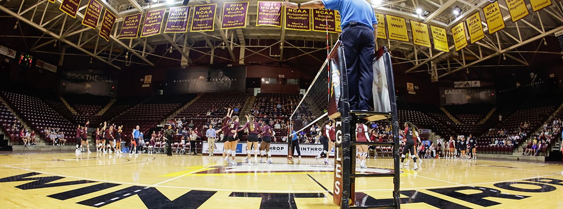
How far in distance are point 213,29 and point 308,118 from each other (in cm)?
1072

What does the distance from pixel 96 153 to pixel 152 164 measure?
10.5 meters

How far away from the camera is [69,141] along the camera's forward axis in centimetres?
2124

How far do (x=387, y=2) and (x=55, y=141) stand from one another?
87.4ft

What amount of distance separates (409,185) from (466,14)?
67.5 ft

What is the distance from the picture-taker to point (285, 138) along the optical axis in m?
18.7

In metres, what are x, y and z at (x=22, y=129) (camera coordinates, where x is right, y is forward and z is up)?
(-17.69, 18.55, -1.68)

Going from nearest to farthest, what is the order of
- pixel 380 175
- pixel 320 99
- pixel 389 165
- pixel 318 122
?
pixel 380 175, pixel 320 99, pixel 389 165, pixel 318 122

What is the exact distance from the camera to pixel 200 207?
9.60ft

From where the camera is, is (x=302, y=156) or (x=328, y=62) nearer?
(x=328, y=62)

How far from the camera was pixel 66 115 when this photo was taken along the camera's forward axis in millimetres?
25861

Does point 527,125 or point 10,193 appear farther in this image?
point 527,125

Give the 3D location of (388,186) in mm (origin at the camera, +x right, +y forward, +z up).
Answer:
(1871, 4736, -1425)

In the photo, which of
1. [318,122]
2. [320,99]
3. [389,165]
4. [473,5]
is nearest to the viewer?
[320,99]

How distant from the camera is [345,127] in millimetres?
2434

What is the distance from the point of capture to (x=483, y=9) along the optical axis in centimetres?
1621

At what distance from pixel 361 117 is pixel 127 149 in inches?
847

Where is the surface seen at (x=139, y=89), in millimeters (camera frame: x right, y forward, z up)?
(-16548, 31707, 1711)

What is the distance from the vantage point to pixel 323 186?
4.68 m

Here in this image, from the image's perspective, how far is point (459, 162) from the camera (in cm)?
1416

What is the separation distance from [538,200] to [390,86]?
9.18 feet

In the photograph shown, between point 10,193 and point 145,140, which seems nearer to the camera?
point 10,193

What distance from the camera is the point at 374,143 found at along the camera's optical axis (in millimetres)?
2526
